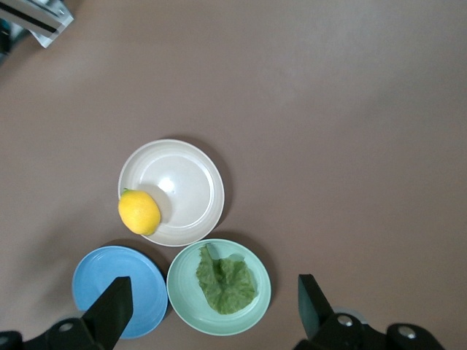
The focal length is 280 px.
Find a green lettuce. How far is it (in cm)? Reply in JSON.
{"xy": [224, 278], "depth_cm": 53.4}
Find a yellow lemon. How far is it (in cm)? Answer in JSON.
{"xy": [139, 211], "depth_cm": 48.6}
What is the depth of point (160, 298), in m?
0.559
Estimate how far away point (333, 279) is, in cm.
52.2
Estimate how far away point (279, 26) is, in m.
0.465
